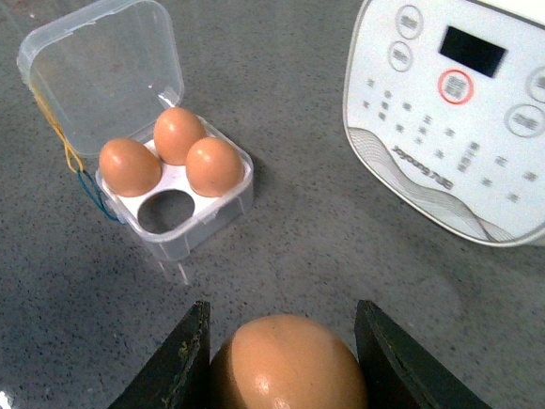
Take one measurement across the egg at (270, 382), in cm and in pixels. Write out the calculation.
Actual size ≈ 3.5 cm
Endpoints: (209, 382), (364, 382)
Size in pixels = 364 - 209 = 155 px
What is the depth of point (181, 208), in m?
0.29
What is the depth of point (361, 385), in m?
0.08
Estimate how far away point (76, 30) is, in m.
0.23
